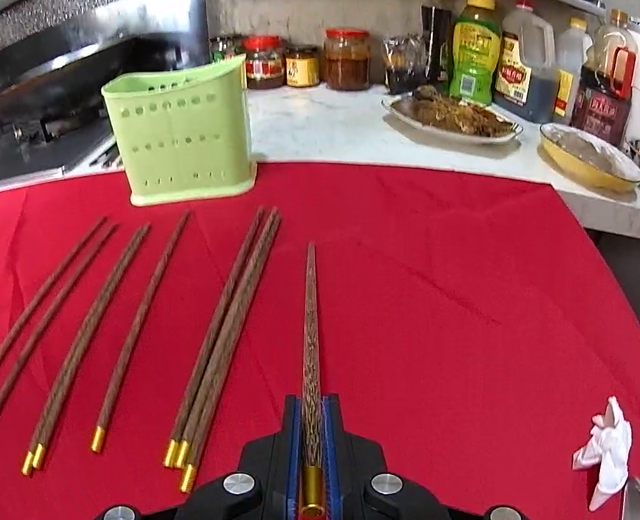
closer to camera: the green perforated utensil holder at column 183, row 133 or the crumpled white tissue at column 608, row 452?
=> the crumpled white tissue
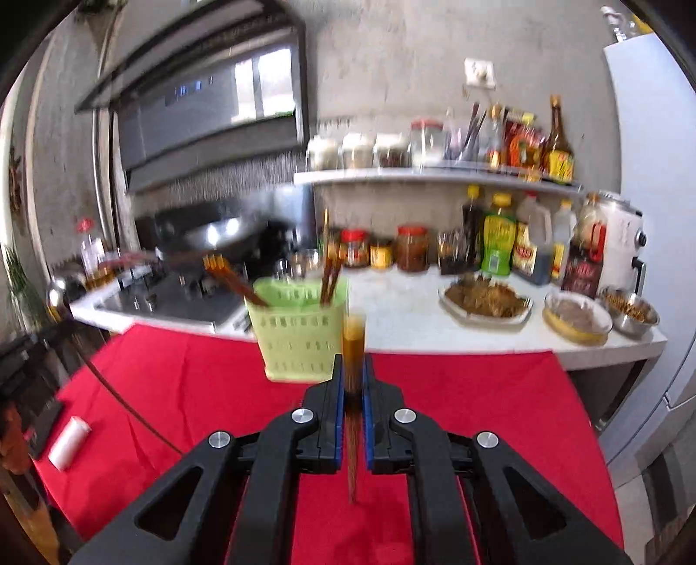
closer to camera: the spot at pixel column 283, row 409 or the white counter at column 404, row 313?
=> the spot at pixel column 283, row 409
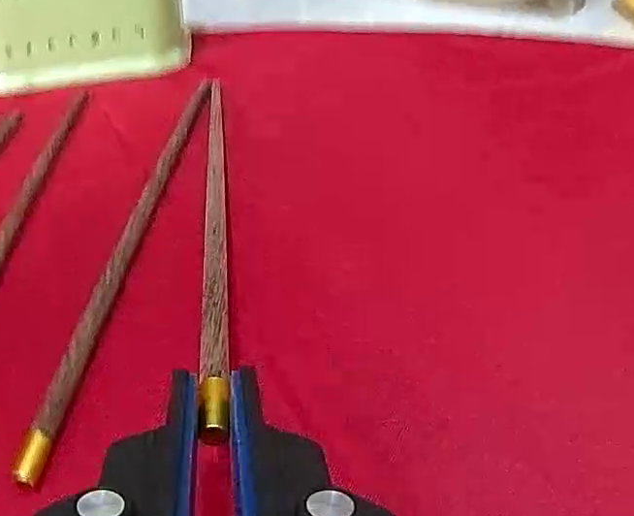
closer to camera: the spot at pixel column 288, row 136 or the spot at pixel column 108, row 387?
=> the spot at pixel column 108, row 387
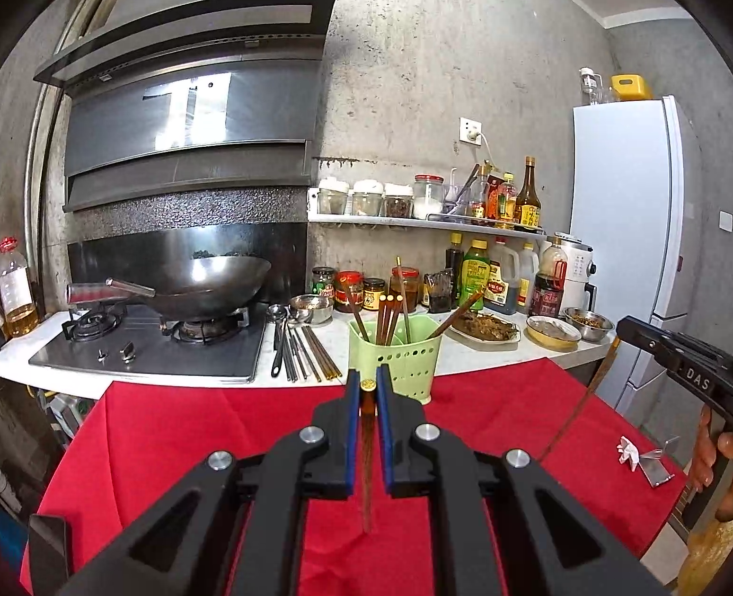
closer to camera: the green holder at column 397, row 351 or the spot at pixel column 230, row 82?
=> the green holder at column 397, row 351
